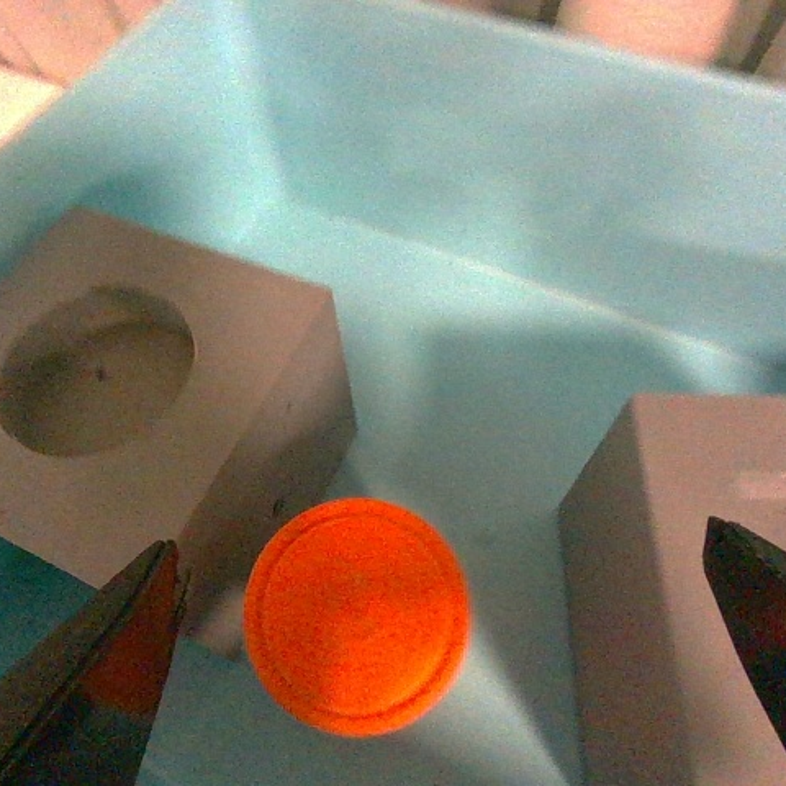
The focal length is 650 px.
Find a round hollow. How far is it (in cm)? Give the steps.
Location: (97, 369)
Opposite edges: (23, 444), (166, 302)
Size in the image = √((166 − 23)² + (444 − 302)²) = 202 px
True size ≈ 5.1 cm
Distance = focal length × true size ÷ size in the image = 650 × 5.1 ÷ 202 = 16.4 cm
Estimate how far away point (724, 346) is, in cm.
24.6
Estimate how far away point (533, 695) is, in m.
0.195
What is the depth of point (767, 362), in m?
0.242
